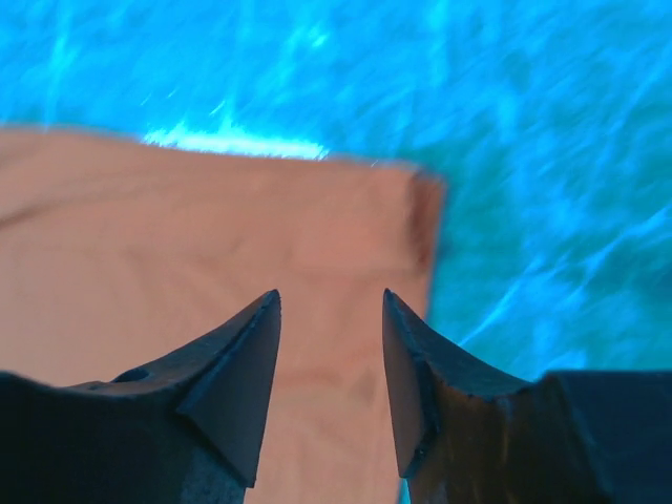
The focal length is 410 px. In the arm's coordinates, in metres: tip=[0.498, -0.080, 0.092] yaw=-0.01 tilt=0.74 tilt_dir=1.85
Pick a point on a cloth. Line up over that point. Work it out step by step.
Cloth: pixel (137, 246)
Spot straight below the gripper: (369, 261)
Gap right in the picture ≈ -0.147 m
Gap up in the picture ≈ 0.002 m
Picture right, in the arm's axes = (cos(yaw), sin(yaw)) = (cos(-0.01), sin(-0.01)) = (1.000, -0.010)
Picture up, in the arm's axes = (-sin(yaw), cos(yaw)) = (0.010, 1.000)
Move = gap right · picture right + gap up · picture up = -0.147 · (1.000, -0.010) + 0.002 · (0.010, 1.000) = (-0.147, 0.003) m
New position = tip + move = (0.498, -0.080) + (-0.147, 0.003) = (0.351, -0.077) m
Length of the move = √((-0.147)² + 0.003²) = 0.147 m
Lined up to begin with (within 0.02 m)? 0.147 ≥ 0.02, so no
